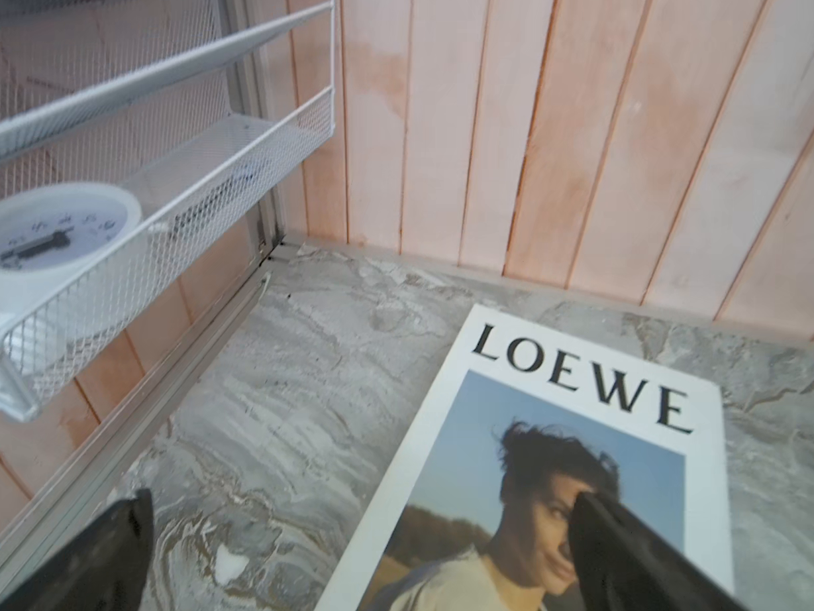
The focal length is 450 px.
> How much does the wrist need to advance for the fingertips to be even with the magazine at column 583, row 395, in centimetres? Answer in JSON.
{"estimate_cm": 16.2}
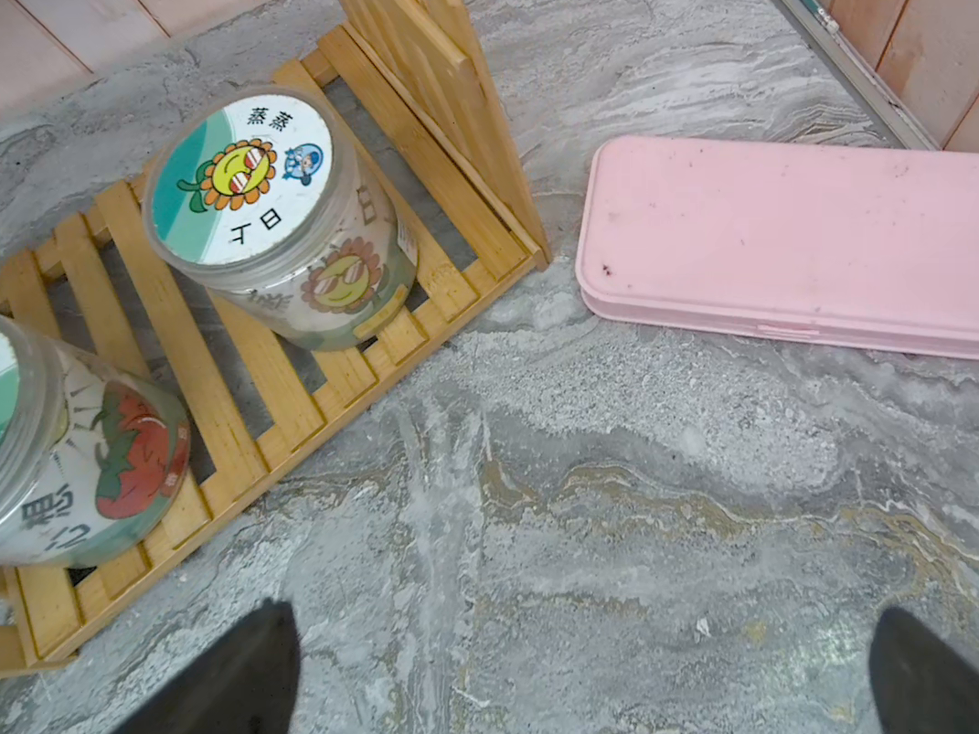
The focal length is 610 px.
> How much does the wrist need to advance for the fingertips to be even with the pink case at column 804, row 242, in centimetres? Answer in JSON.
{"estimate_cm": 20.3}
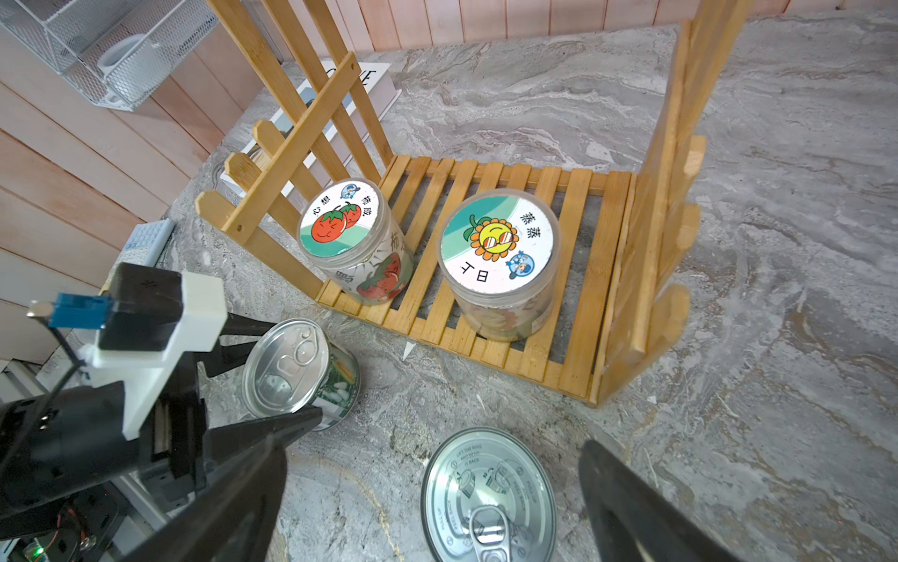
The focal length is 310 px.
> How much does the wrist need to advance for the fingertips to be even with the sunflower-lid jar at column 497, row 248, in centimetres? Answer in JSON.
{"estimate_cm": 13.4}
